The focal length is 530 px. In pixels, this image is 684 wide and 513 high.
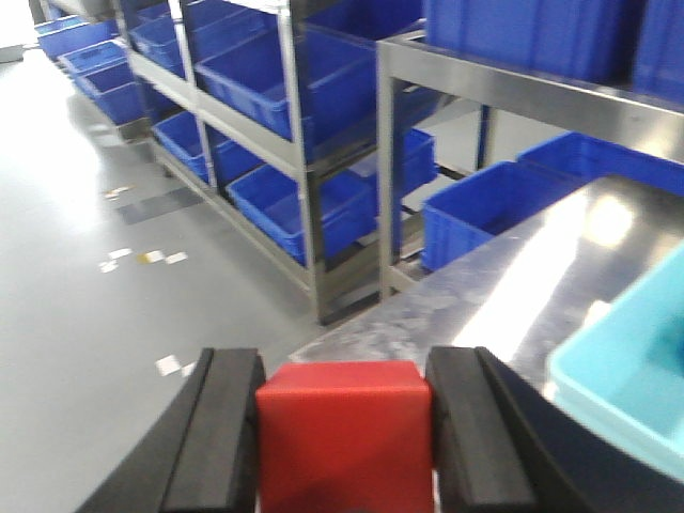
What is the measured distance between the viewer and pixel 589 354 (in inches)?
13.36

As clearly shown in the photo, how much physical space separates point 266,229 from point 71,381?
697 mm

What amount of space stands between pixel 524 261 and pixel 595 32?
0.376 meters

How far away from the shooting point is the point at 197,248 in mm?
1984

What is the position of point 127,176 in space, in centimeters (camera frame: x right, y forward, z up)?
(-101.4, 251.6, 29.4)

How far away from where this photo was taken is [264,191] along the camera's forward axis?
1.868 meters

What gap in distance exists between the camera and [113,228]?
6.992 ft

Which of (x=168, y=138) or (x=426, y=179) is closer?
(x=426, y=179)

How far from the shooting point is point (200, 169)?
2.027 metres

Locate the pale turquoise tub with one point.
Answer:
(631,374)

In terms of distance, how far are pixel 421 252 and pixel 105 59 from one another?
8.743ft

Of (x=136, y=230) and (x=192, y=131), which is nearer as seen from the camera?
(x=136, y=230)

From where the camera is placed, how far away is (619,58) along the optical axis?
766 mm

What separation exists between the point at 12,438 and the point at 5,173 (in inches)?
68.11

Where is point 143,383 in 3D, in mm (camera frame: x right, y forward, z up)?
(-540, 1450, -395)

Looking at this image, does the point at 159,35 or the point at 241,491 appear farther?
the point at 159,35

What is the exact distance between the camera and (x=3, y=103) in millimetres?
3491

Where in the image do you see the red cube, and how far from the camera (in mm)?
[344, 422], 103 mm

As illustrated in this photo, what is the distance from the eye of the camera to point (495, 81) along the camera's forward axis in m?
0.781
